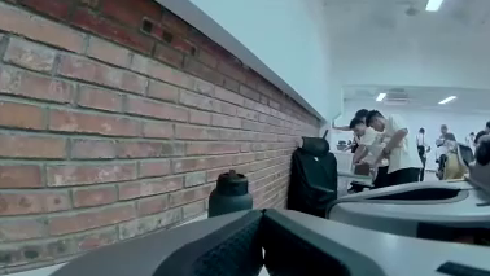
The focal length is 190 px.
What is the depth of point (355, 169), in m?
2.085
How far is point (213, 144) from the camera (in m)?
0.780
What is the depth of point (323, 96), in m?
2.547
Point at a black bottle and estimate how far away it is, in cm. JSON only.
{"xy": [228, 193], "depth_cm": 53.8}
